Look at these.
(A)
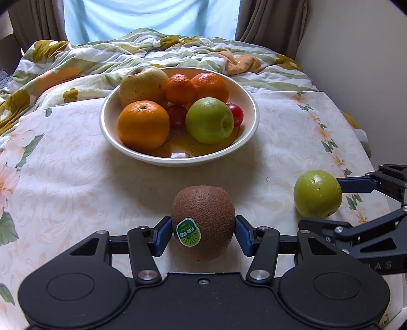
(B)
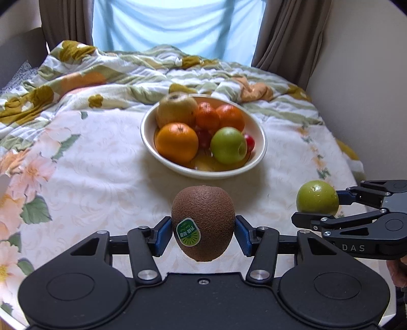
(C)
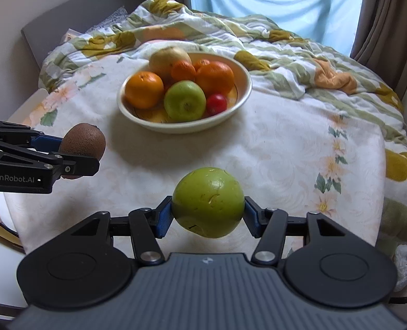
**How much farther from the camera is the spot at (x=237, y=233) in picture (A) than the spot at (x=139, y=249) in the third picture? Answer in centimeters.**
6.6 cm

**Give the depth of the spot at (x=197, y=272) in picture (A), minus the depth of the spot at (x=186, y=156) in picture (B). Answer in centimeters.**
-9.5 cm

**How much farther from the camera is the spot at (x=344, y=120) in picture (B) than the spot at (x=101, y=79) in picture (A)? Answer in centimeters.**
25.1 cm

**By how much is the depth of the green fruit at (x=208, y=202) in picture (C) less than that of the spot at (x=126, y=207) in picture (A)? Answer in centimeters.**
5.9 cm

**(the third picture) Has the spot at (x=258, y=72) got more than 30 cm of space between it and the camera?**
yes

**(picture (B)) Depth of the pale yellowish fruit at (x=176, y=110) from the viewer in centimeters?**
26.1 cm

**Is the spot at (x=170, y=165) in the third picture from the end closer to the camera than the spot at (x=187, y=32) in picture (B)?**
yes

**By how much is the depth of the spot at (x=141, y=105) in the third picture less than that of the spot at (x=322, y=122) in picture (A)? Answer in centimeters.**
3.9 cm

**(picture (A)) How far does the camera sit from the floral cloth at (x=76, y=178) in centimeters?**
18.1 cm

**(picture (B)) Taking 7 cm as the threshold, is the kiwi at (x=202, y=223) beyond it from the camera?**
yes

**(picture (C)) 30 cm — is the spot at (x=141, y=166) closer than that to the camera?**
yes

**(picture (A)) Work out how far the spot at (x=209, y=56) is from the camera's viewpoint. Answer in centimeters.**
66.5 cm

